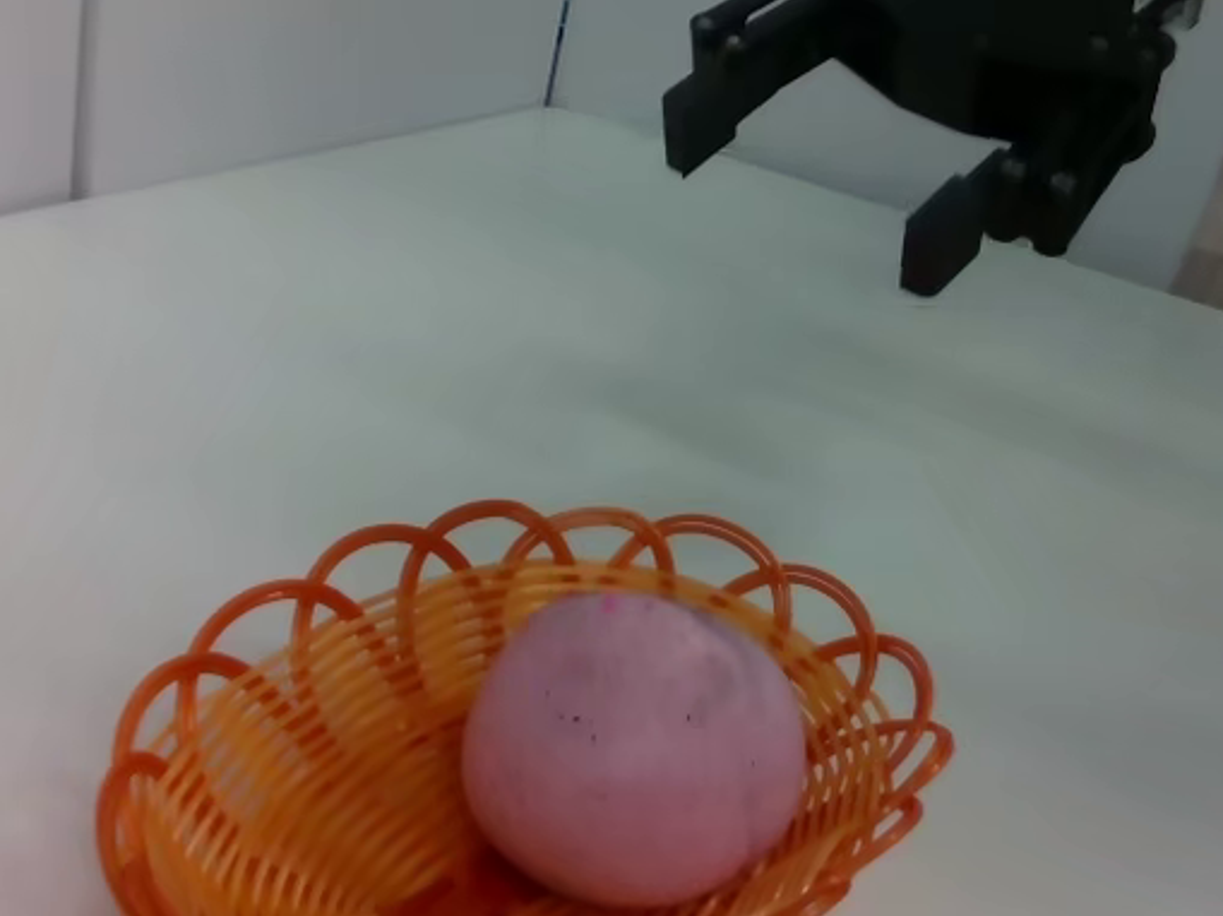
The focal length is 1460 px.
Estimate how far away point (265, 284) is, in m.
0.520
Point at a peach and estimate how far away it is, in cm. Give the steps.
Location: (633, 748)
Opposite edges: (473, 698), (799, 806)
Size in the image = √((799 - 473)² + (806 - 698)²) = 343 px
Actual size ≈ 6.2 cm
Depth = focal length · actual size / size in the image = 1460 · 6.2 / 343 = 26.4 cm
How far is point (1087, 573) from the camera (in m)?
0.444
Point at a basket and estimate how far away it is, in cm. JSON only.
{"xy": [234, 804], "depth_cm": 25.0}
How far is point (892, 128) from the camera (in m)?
0.796
